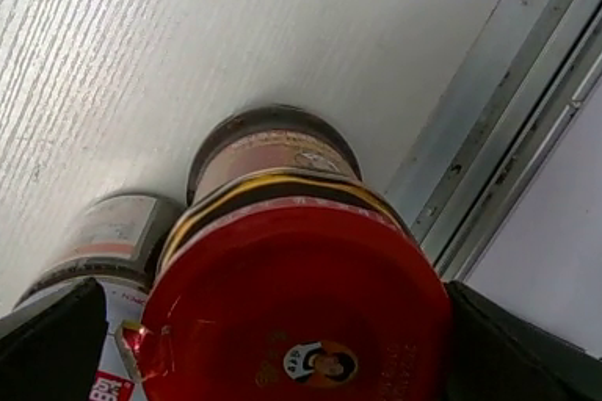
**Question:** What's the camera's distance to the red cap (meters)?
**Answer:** 0.122 m.

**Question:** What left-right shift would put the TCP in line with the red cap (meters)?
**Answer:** 0.007 m to the right.

